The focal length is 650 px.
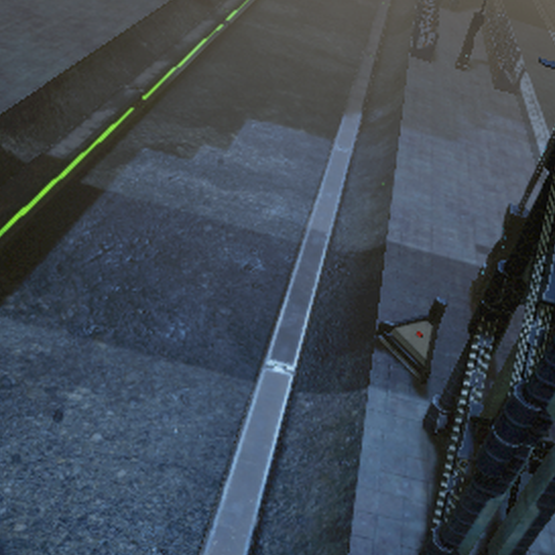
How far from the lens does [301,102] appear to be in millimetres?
24517

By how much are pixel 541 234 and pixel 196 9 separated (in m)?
24.9

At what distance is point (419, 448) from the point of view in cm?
1113

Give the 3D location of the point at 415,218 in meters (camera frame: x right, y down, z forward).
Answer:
(3.82, -1.60, 17.25)

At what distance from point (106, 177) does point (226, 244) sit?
3.89 m

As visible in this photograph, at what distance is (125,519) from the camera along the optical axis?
10.6 meters

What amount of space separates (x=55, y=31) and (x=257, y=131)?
7.03 metres

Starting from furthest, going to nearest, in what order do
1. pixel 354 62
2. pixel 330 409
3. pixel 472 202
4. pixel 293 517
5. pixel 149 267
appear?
1. pixel 354 62
2. pixel 472 202
3. pixel 149 267
4. pixel 330 409
5. pixel 293 517

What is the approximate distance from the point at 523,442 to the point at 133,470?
6580 millimetres

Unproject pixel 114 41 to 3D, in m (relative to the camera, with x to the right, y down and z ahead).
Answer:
(-5.25, -7.93, 22.79)

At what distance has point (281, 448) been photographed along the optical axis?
12024 millimetres

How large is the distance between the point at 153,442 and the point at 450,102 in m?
18.6

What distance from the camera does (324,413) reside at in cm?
1247

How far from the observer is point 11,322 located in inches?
529

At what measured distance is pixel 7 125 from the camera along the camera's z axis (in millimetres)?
17529

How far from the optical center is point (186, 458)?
11.6 m

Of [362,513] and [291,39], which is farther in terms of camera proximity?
[291,39]

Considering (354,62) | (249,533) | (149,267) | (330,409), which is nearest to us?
(249,533)

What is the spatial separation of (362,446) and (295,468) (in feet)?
4.43

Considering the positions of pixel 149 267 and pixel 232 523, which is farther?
pixel 149 267

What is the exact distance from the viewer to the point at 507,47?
1168 inches

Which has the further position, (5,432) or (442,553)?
(5,432)

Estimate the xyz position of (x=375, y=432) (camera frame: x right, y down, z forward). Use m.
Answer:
(1.75, 2.68, 11.27)
